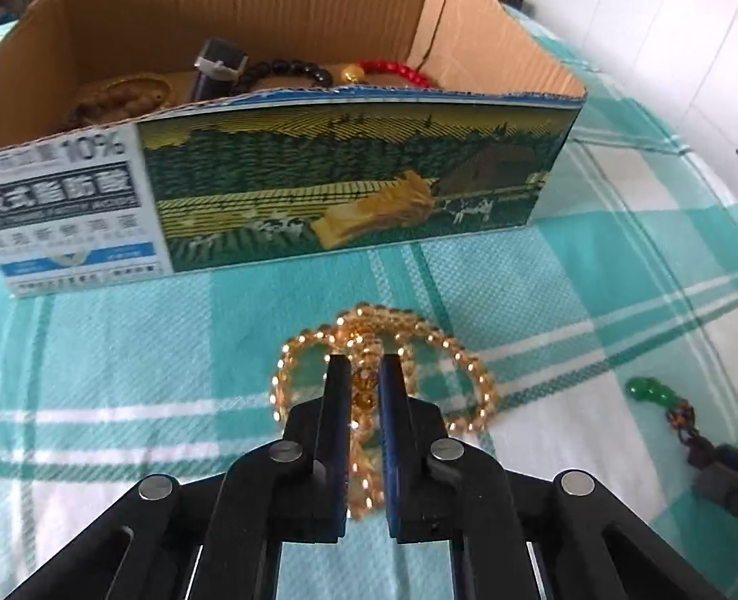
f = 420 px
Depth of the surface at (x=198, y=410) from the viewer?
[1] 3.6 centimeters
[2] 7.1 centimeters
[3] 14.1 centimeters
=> 3
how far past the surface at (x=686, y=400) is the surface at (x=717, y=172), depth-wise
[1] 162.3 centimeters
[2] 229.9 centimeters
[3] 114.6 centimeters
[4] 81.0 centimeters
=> 3
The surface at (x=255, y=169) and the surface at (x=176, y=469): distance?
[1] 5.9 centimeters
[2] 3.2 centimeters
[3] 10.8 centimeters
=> 3
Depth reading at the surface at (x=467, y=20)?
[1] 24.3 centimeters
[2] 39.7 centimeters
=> 1
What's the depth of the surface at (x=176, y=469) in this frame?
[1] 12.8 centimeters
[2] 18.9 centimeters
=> 1
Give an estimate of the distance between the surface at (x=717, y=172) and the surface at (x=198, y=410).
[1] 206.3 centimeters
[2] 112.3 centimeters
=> 1
